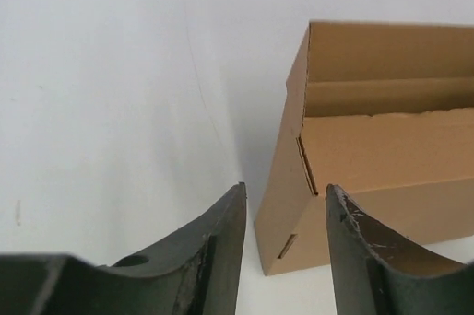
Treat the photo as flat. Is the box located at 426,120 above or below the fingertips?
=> above
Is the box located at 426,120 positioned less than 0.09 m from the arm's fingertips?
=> no
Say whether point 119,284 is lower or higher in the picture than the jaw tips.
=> lower
